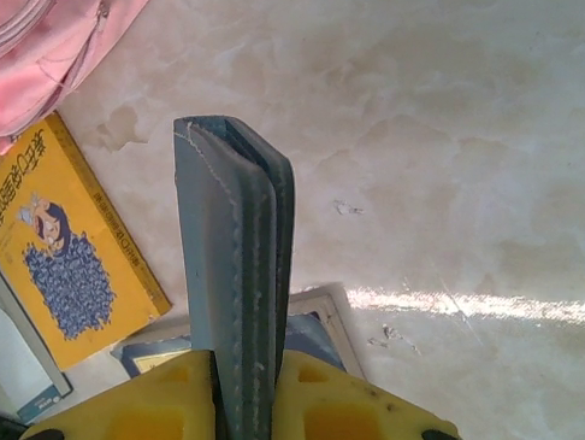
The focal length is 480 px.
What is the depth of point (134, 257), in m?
0.33
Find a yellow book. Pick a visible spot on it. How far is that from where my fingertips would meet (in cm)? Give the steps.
Where the fingertips would meet: pixel (245, 378), depth ≈ 9.3 cm
Yellow book: pixel (82, 281), depth ≈ 36.0 cm
Ahead = object depth − fingertip depth = 36.0 − 9.3 = 26.7 cm
Right of the fingertips ≈ -12.2 cm
Down from the fingertips ≈ 2.7 cm
Straight-line distance = √(ahead² + right² + down²) = √(26.7² + (-12.2)² + 2.7²) = 29.5 cm
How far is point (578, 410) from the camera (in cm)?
21.3
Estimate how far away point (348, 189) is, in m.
0.24
